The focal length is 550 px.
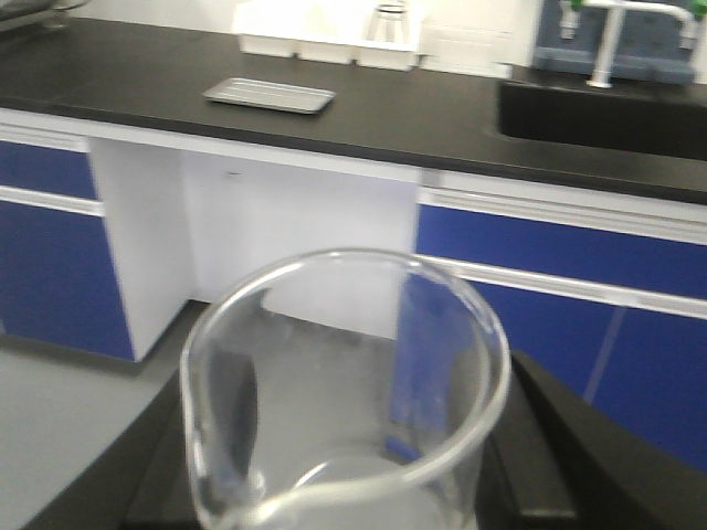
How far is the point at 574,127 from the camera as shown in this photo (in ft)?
4.49

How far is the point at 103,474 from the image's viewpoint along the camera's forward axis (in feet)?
0.25

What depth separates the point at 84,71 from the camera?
4.051 feet

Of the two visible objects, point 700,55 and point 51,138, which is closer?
point 51,138

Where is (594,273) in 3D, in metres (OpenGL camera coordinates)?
(0.439, -0.049, -0.997)

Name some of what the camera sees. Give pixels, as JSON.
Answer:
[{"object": "beaker", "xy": [341, 374]}]

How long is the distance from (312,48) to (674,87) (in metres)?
0.92

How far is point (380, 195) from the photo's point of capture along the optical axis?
1385 mm

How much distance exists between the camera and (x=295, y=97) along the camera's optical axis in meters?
1.14

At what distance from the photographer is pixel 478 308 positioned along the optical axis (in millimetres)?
107

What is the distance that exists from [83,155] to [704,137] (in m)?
1.36

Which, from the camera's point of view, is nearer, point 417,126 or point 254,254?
point 417,126

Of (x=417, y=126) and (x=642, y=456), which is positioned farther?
(x=417, y=126)

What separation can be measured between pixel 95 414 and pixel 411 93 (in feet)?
3.58

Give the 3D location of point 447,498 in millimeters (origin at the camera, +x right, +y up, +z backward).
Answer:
(14, -37, -82)

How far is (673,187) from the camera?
87.6 centimetres

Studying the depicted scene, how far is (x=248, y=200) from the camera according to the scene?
4.896 feet

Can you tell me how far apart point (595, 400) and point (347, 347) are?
115.9 centimetres
